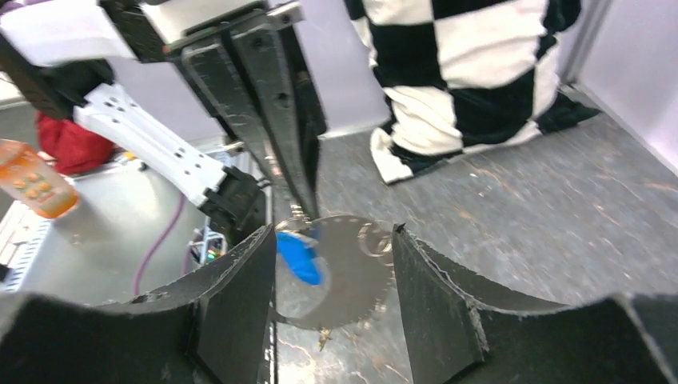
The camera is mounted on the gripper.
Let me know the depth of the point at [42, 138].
about 82 cm

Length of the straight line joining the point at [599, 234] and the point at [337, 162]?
about 47 cm

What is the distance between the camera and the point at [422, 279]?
about 10 cm

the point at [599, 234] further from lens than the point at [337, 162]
no

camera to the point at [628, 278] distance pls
about 49 cm

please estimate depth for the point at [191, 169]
about 49 cm

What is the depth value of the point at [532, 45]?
about 53 cm

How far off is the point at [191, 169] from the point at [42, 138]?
about 61 cm

